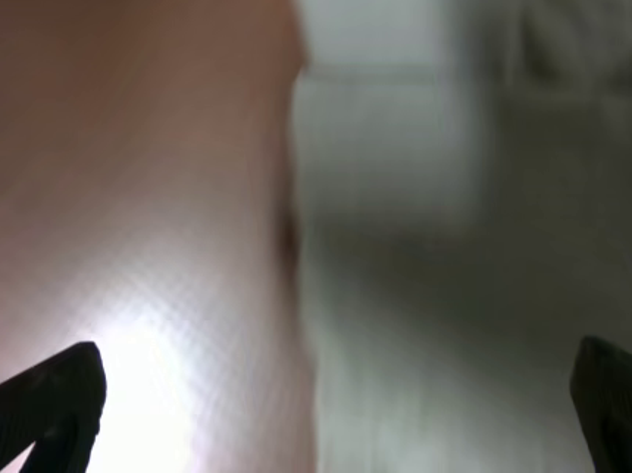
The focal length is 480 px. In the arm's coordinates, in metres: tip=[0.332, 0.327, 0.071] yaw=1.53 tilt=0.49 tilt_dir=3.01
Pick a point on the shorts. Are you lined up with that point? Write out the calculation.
Shorts: at (529, 194)
Spot straight below the gripper: (323, 314)
Gap right in the picture ≈ 0.076 m
Gap up in the picture ≈ 0.045 m
Picture right, in the arm's axes = (cos(yaw), sin(yaw)) = (cos(1.53), sin(1.53)) = (0.041, 0.999)
Picture up, in the arm's axes = (-sin(yaw), cos(yaw)) = (-0.999, 0.041)
Move = gap right * picture right + gap up * picture up = 0.076 * (0.041, 0.999) + 0.045 * (-0.999, 0.041) = (-0.042, 0.078) m
Goal = tip + move = (0.332, 0.327) + (-0.042, 0.078) = (0.290, 0.405) m
Length of the move = sqrt((-0.042)^2 + 0.078^2) = 0.089 m
Lined up (within 0.02 m)? 0.089 >= 0.02, so no
